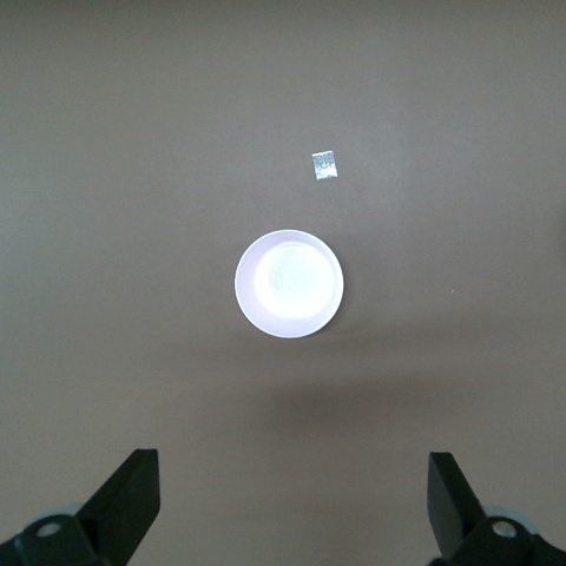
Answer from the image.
- Is the gripper to the right of the small white scrap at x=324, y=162? (Y/N)
- N
- How must the white bowl at x=288, y=280 translate in the camera frame (left/right, up/down, forward/back) to arrive where the small white scrap at x=324, y=162 is? (Unit: inches)
- right by 1.7 inches, up by 5.4 inches and back by 0.6 inches
